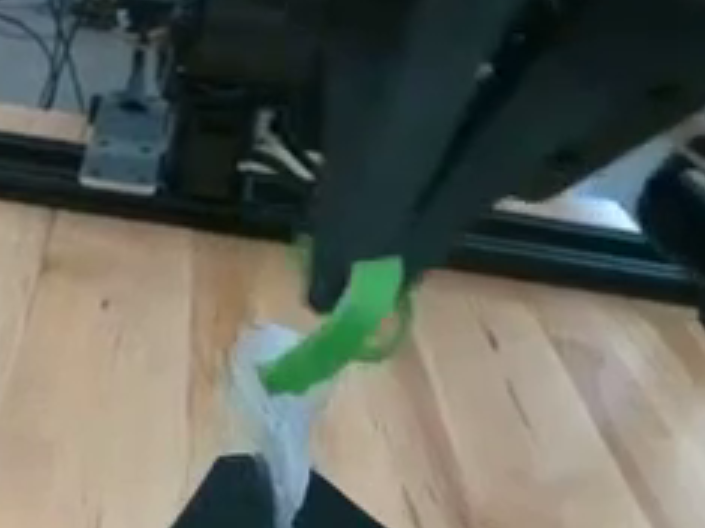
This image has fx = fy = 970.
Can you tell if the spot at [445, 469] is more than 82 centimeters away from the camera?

Nope.

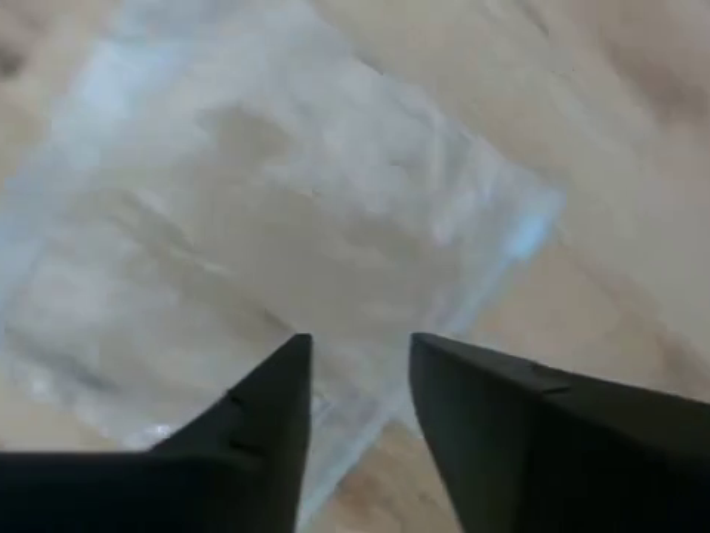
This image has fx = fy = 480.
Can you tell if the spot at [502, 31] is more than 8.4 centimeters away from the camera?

Yep.

